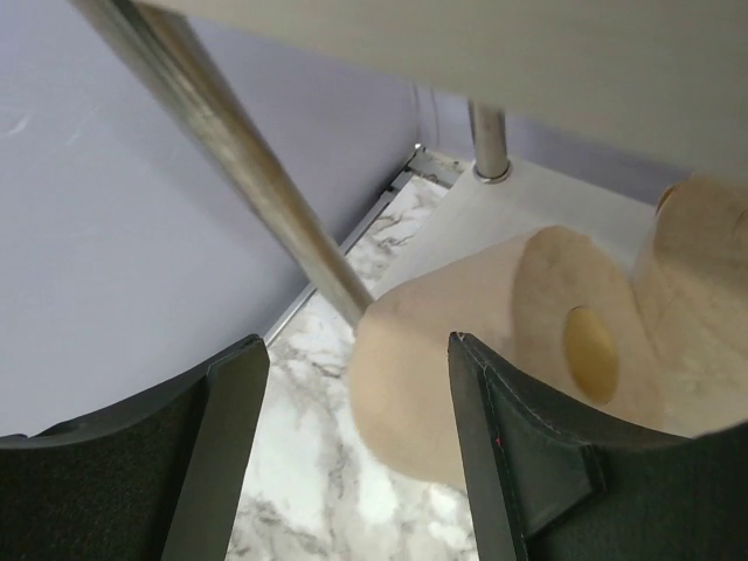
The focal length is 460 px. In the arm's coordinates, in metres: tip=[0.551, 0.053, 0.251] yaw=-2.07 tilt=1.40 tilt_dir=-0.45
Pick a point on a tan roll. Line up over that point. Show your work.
Tan roll: at (692, 265)
Where the gripper would land: (397, 394)
Error right in the picture ≈ 0.130 m
Error up in the picture ≈ 0.044 m
Picture right, in the arm's axes = (cos(yaw), sin(yaw)) = (cos(-2.07), sin(-2.07)) = (-0.479, -0.878)
Picture up, in the arm's axes = (-sin(yaw), cos(yaw)) = (0.878, -0.479)
Move = error right × picture right + error up × picture up = 0.130 × (-0.479, -0.878) + 0.044 × (0.878, -0.479) = (-0.024, -0.135) m
New position = tip + move = (0.551, 0.053) + (-0.024, -0.135) = (0.527, -0.082) m
Distance to move = √((-0.024)² + (-0.135)²) = 0.137 m
Already lined up (within 0.02 m)? 0.137 ≥ 0.02, so no
